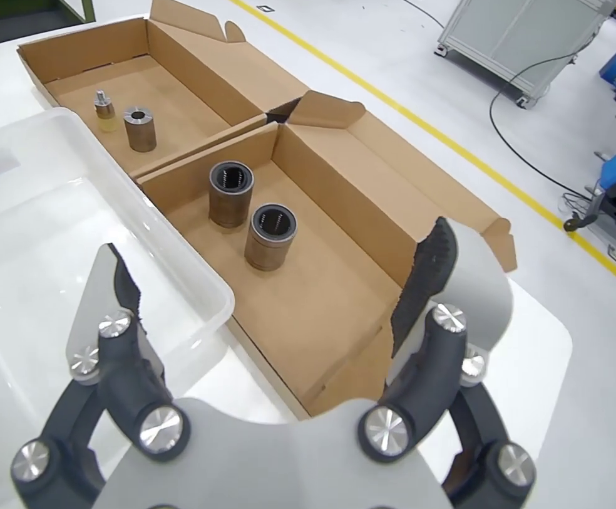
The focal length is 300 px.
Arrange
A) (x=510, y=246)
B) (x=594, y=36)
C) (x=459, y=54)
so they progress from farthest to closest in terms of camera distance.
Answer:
(x=459, y=54), (x=594, y=36), (x=510, y=246)

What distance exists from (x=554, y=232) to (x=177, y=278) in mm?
1890

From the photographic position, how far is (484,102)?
2192 mm

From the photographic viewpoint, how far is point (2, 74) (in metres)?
0.410

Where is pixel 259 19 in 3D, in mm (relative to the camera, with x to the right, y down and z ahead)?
(-344, -1673, 1943)

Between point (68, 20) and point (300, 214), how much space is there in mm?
1071

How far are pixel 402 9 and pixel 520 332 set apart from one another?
3.873 meters

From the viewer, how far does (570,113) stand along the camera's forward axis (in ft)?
8.248

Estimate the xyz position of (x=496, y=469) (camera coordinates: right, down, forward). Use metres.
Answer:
(0.042, 0.048, 0.069)

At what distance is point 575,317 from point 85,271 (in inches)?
67.60

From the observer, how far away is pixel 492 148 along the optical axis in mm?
1837

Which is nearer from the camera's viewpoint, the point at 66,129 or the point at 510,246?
the point at 66,129

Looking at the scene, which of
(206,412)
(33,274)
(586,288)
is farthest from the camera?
(586,288)

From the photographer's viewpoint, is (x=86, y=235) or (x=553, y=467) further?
(x=553, y=467)

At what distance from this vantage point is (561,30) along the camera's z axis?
196.4 cm

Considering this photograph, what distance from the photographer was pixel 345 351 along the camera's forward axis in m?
0.349

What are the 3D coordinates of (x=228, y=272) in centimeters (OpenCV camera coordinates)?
(-9.5, 2.2, 35.8)

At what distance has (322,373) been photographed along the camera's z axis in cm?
33.1

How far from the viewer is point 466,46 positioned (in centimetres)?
234.8

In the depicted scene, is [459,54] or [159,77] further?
[459,54]

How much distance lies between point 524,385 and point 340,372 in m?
0.258

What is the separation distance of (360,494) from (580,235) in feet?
7.071

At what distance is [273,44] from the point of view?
1.783m
